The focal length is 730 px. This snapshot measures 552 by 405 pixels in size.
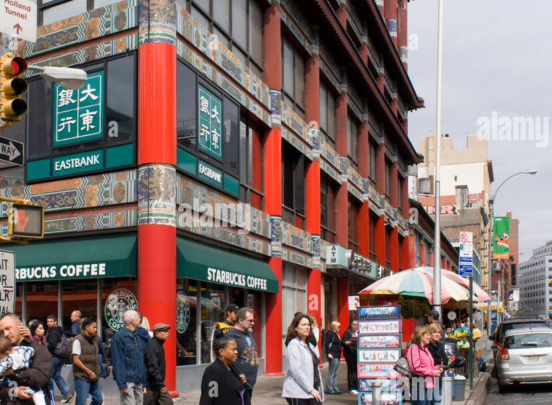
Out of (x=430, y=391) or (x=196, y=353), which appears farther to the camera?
(x=196, y=353)

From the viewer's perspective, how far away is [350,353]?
1824 centimetres

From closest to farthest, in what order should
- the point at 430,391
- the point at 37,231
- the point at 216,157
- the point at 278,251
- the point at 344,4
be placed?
the point at 37,231, the point at 430,391, the point at 216,157, the point at 278,251, the point at 344,4

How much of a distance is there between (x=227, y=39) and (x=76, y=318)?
9.04 m

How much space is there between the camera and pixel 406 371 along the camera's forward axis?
35.4ft

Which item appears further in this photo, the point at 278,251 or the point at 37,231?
the point at 278,251

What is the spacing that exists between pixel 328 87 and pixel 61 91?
1504 centimetres

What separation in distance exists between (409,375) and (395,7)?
126 feet

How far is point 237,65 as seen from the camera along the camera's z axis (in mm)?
20281

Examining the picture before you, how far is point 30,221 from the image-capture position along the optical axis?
8.49 m

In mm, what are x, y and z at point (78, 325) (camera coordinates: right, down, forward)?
(-4288, 2663, 15474)

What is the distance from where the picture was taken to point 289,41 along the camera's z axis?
2527 cm

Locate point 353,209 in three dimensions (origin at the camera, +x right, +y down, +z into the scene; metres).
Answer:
(3.65, 0.37, 35.20)

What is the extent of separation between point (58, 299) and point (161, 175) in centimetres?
413

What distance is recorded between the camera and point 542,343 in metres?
19.2

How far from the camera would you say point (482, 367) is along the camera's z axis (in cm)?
2575

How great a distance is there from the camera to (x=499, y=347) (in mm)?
21513

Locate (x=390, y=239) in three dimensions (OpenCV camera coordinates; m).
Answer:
(6.61, 2.20, 43.19)

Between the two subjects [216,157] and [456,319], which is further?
[456,319]

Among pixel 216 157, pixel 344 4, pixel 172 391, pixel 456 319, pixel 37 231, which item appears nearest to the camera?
pixel 37 231

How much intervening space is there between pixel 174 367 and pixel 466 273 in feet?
39.4

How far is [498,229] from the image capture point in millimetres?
45271

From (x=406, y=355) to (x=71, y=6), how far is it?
39.8 feet
